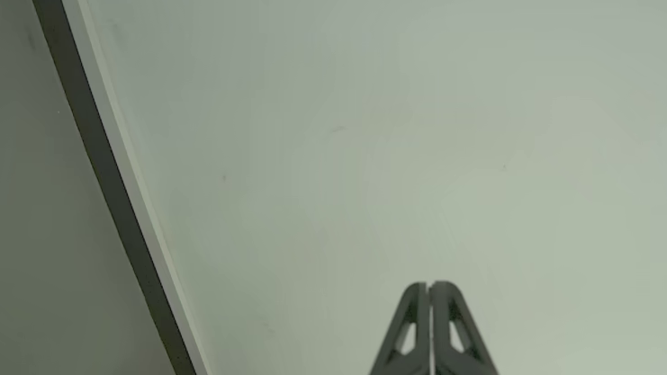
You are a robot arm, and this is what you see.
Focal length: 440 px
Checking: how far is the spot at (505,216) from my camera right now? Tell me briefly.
Roughly 64.0 cm.
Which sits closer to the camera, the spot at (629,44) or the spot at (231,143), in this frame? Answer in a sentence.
It's the spot at (629,44).
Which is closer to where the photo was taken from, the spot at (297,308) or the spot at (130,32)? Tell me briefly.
The spot at (130,32), by the look of it.
